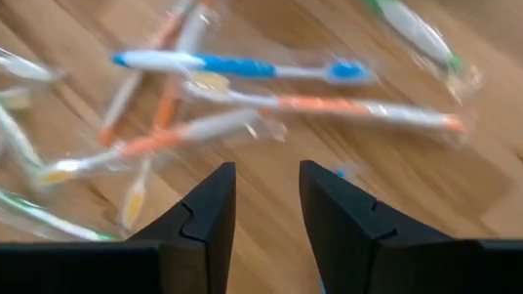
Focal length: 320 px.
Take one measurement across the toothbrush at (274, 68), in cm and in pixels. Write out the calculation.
Physical span ≈ 19.3 cm
Endpoints: (112, 61), (372, 73)
Span in pixels = sqrt((372 - 112)^2 + (73 - 61)^2) = 260 px
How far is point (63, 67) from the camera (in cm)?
26.0
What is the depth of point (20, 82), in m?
0.25
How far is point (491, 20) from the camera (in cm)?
20.7
